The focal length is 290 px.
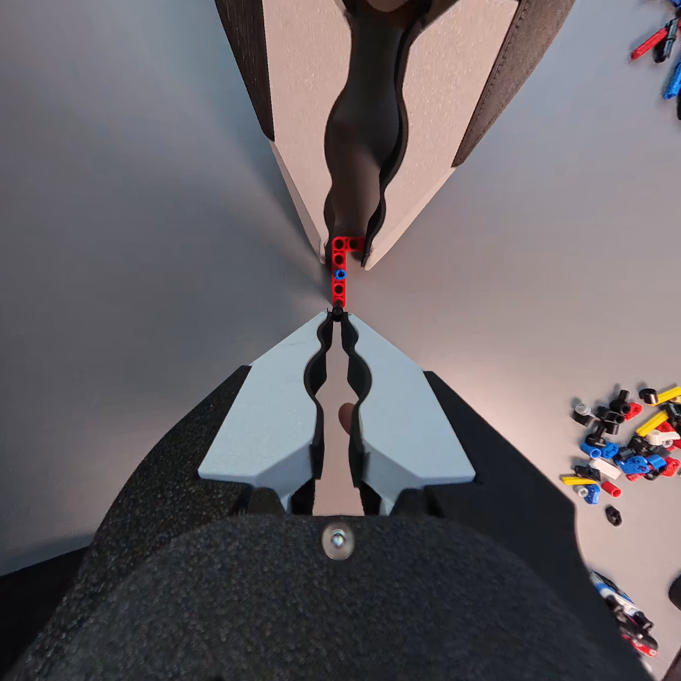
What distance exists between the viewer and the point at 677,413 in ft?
0.624

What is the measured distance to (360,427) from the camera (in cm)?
7.5

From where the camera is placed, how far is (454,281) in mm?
169

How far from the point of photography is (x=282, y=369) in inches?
3.73

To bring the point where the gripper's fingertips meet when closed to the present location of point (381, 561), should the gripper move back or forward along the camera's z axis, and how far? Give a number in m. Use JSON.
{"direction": "back", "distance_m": 0.106}

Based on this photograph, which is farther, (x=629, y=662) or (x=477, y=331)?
(x=477, y=331)

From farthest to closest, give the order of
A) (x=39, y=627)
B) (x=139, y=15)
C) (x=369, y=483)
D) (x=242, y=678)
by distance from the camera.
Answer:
(x=39, y=627) → (x=139, y=15) → (x=369, y=483) → (x=242, y=678)

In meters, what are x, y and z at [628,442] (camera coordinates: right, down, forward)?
(0.205, 0.073, 0.203)

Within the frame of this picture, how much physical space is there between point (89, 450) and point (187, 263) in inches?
5.22

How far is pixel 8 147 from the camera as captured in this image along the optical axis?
13.9 cm

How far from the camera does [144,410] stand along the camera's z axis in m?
0.173

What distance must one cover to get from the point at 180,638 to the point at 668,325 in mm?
280

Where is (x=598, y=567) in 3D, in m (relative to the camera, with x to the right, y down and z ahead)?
(0.206, 0.181, 0.228)

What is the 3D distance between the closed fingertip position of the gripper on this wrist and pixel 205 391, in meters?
0.096

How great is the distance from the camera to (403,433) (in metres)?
0.073

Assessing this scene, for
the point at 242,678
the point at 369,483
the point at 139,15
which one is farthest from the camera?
the point at 139,15

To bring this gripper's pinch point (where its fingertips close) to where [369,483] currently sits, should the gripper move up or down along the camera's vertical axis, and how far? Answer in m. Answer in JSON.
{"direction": "down", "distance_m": 0.052}

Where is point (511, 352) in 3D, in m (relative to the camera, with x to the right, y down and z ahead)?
(0.109, 0.008, 0.182)

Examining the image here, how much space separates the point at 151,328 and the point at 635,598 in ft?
1.395

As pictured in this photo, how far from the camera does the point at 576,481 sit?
202 millimetres

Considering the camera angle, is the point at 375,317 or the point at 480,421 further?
the point at 375,317

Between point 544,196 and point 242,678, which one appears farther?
point 544,196

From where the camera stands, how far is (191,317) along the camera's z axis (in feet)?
0.535

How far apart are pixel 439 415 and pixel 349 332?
5.4 centimetres

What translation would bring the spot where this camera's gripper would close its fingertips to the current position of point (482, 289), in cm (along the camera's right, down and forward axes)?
(8.5, -1.6, 1.8)

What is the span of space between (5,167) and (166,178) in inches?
2.98

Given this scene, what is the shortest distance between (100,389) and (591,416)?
310 mm
